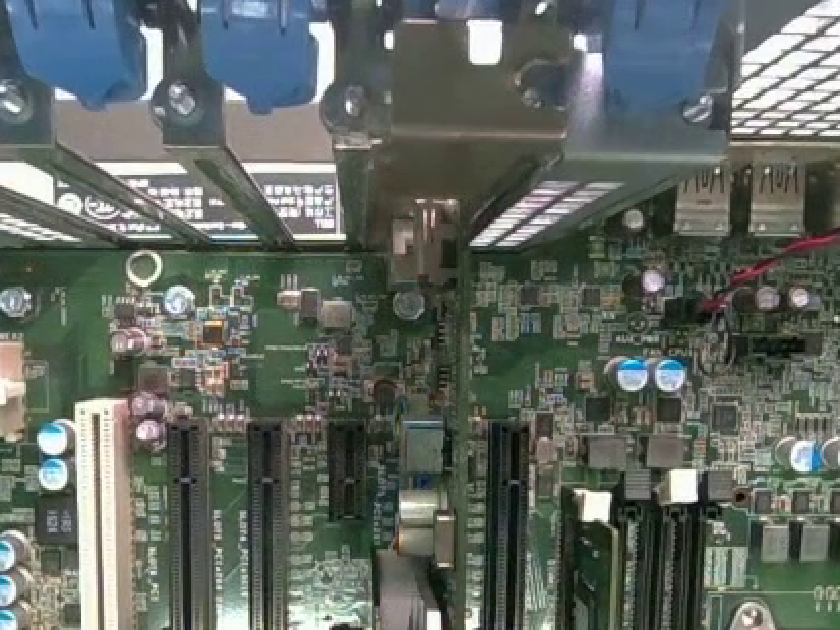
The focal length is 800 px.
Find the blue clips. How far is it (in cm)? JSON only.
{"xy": [259, 21], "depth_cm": 8.0}
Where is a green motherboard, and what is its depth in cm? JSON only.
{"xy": [578, 383], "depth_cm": 20.6}
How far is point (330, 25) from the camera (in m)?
0.092
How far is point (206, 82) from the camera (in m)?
0.091
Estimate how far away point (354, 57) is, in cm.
9.2
